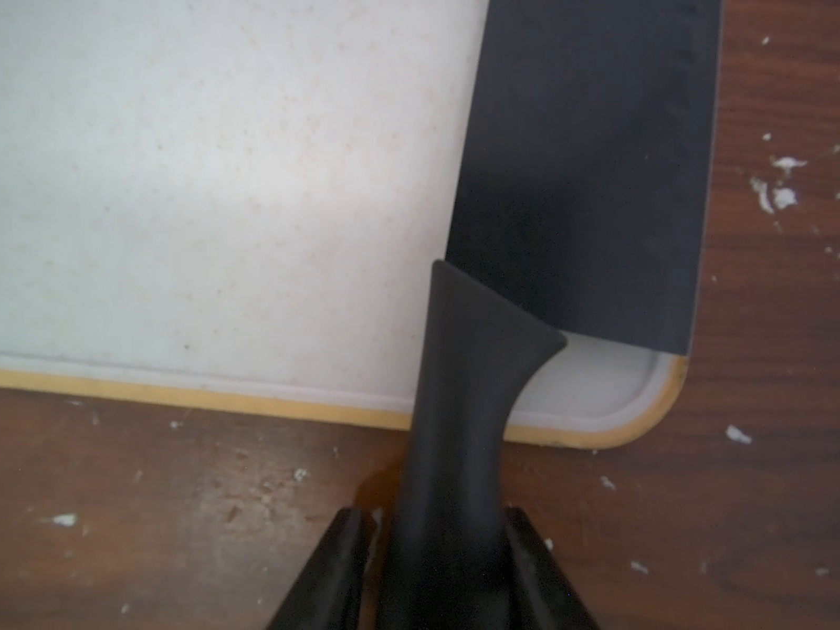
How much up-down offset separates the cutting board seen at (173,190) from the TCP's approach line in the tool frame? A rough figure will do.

7cm up

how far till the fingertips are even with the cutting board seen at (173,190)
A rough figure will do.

5cm

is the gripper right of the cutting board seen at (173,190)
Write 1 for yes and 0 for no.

1

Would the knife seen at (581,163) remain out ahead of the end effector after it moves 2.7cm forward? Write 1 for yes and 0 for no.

1

